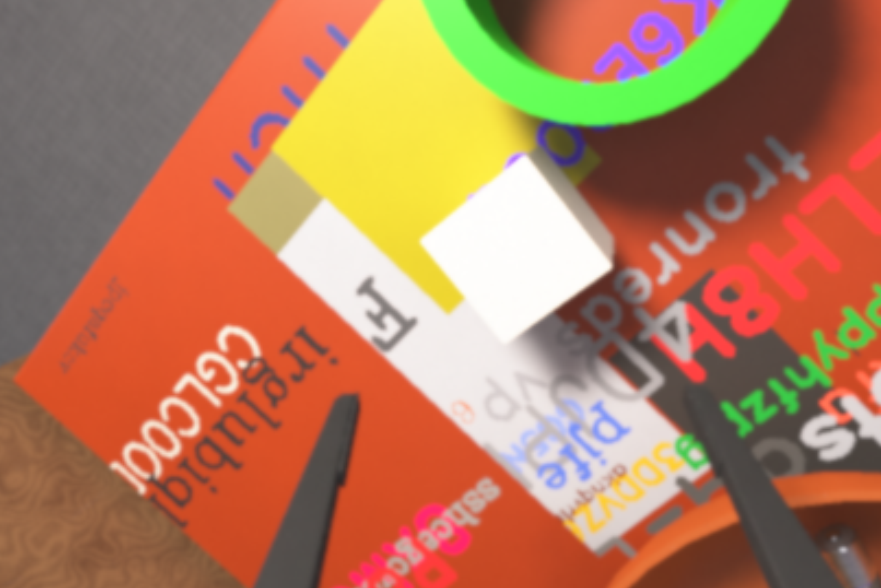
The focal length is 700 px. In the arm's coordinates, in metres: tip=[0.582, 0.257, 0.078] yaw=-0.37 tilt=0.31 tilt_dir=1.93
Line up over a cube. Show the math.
Cube: pixel (523, 245)
Where the gripper would land: (550, 307)
Error right in the picture ≈ -0.007 m
Error up in the picture ≈ 0.019 m
Picture right, in the arm's axes = (cos(yaw), sin(yaw)) = (cos(-0.37), sin(-0.37)) = (0.932, -0.362)
Picture up, in the arm's axes = (-sin(yaw), cos(yaw)) = (0.362, 0.932)
Move = error right * picture right + error up * picture up = -0.007 * (0.932, -0.362) + 0.019 * (0.362, 0.932) = (0.000, 0.020) m
Goal = tip + move = (0.582, 0.257) + (0.000, 0.020) = (0.582, 0.277) m
Distance to move = sqrt(0.000^2 + 0.020^2) = 0.02000 m
Already lined up (within 0.02 m)? 0.02000 >= 0.02, so no
